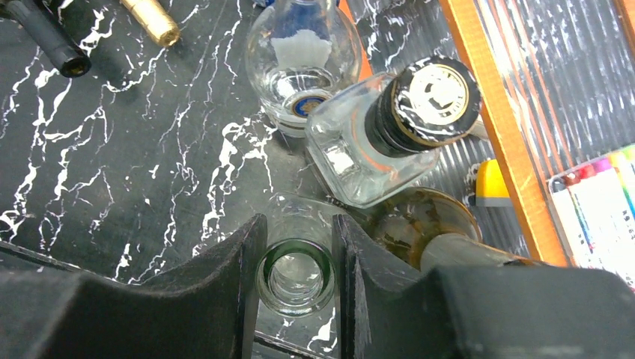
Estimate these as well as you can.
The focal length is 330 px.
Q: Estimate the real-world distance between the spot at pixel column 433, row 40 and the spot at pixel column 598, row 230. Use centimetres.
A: About 26.5 cm.
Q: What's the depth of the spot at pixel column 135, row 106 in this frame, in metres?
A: About 0.365 m.
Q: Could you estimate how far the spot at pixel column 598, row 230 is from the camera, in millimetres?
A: About 218 mm.
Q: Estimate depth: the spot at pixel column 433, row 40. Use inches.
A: About 15.0 in.
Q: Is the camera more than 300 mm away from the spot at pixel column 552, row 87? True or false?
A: True.
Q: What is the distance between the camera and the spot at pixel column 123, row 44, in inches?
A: About 14.4 in.
